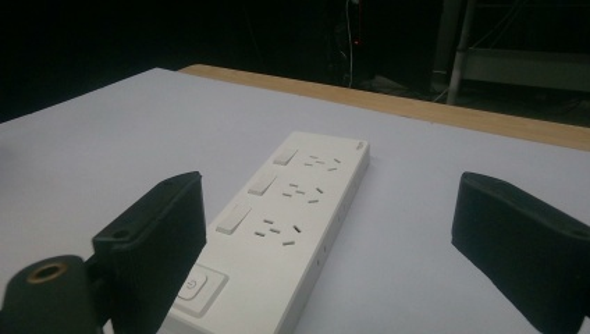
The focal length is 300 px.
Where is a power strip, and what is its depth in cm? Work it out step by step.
Pixel: (292, 209)
Opposite edges: (220, 214), (324, 262)
Size in pixels = √((324 − 220)² + (262 − 214)²) = 115 px
True size ≈ 8.7 cm
Depth = focal length × true size ÷ size in pixels = 300 × 8.7 ÷ 115 = 22.7 cm
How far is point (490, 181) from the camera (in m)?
0.086
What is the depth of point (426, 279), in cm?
20.3
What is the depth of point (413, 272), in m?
0.208
